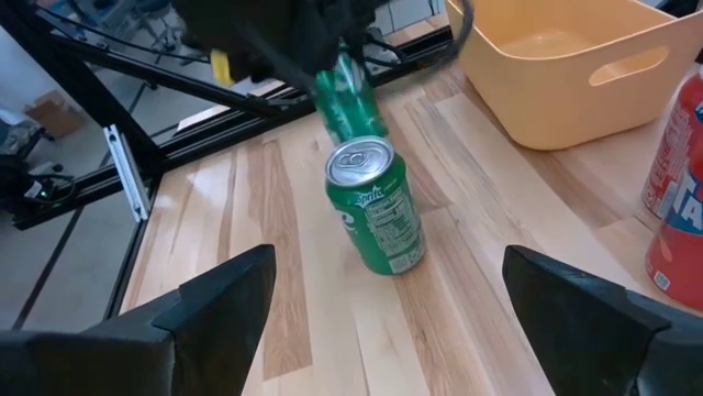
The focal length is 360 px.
Pulling the red soda can at [684, 127] to centre it in the picture: is the leading edge its left or right side?
Answer:
left
In a left-right mirrored copy of the photo, which side of the red soda can at [684, 127] is the green can at [369, 196] on, left or right?
Answer:
right
If this image were projected onto a see-through screen, is the orange bin at [575, 65] on the left or right for viewers behind the screen?
Answer:
left
